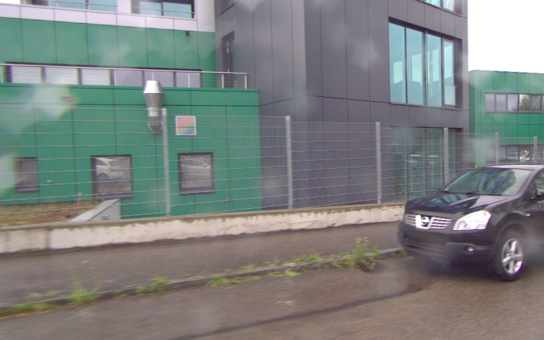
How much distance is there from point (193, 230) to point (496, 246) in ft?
16.8

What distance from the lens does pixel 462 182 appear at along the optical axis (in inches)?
200

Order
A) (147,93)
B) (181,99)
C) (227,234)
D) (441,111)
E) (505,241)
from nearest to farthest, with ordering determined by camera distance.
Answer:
(505,241), (227,234), (147,93), (181,99), (441,111)

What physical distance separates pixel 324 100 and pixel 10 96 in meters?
9.84

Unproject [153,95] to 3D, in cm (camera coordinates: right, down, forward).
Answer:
(-385, -234, 1289)

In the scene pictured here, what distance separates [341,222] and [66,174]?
31.1 feet

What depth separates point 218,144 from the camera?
46.6ft

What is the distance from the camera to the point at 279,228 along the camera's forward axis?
26.4 feet

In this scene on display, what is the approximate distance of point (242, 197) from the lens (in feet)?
47.6

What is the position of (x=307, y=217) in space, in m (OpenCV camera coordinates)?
(0.78, 1.02, 8.31)

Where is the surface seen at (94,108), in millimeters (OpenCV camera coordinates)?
(-5834, -1955, 13234)

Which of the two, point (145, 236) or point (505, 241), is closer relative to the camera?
point (505, 241)

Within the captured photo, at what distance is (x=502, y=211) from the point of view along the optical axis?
15.8ft

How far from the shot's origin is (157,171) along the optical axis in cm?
1377

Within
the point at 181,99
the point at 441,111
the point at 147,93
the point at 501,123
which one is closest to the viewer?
the point at 147,93

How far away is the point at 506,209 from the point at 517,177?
3.21m

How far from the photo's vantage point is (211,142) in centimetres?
1413

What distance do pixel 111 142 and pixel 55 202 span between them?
2548mm

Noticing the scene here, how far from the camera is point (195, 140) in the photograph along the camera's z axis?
14.0m

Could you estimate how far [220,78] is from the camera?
14728 mm

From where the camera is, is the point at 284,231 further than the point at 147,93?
No

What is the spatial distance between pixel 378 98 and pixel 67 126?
1075cm

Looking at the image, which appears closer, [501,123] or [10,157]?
[10,157]
